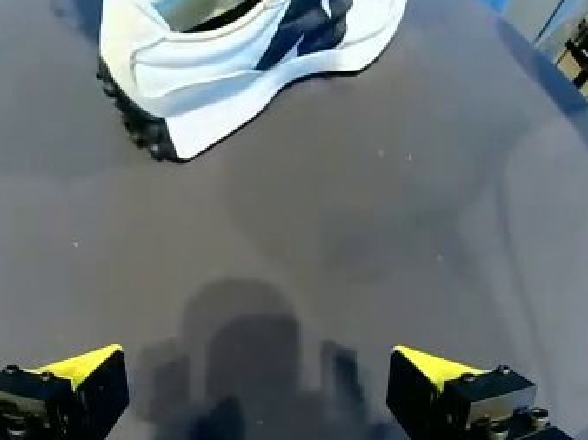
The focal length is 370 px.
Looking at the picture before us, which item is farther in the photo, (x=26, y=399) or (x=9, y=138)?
(x=9, y=138)

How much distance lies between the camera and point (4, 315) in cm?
18.9

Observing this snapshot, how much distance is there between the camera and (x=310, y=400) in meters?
0.195

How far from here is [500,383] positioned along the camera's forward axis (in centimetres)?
7.2

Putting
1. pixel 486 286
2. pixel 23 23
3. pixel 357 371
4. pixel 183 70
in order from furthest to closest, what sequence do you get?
pixel 23 23 → pixel 486 286 → pixel 357 371 → pixel 183 70

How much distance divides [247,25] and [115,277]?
0.172 meters

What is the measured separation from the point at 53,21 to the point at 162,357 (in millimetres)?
359

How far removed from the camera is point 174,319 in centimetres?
20.5

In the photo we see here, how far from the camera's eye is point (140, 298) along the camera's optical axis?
0.678 ft

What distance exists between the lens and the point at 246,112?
243mm

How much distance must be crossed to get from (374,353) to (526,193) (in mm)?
182

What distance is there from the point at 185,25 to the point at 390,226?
0.199 metres

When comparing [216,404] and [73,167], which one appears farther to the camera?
[73,167]

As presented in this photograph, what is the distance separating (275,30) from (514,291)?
0.785ft

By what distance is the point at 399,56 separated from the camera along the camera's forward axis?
29.7 centimetres

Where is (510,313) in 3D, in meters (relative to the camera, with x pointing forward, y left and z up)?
(0.224, -0.155, -0.066)

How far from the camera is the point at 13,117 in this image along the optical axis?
0.244m

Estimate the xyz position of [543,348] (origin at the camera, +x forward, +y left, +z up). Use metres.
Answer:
(0.216, -0.188, -0.095)

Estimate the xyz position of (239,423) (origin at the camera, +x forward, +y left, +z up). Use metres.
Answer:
(0.187, 0.029, -0.117)

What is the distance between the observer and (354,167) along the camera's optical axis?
25.1 centimetres

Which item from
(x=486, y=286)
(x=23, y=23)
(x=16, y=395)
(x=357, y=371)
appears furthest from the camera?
(x=23, y=23)

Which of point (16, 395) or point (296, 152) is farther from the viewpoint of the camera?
point (296, 152)

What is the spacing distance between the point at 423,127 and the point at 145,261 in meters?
0.225
